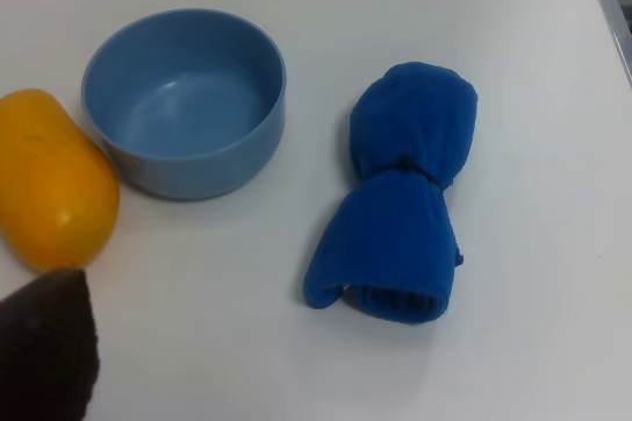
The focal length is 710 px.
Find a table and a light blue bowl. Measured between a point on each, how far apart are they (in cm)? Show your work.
Table: at (558, 248), depth ≈ 42.2 cm
Light blue bowl: at (185, 113), depth ≈ 45.7 cm
Offset across the image ≈ 24.5 cm
Depth offset = 45.7 - 42.2 = 3.5 cm
Straight-line distance = √(offset across the image² + depth offset²) = √(24.5² + 3.5²) = 24.7 cm
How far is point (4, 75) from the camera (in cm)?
46.9
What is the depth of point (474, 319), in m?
0.392
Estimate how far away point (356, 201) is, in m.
0.382
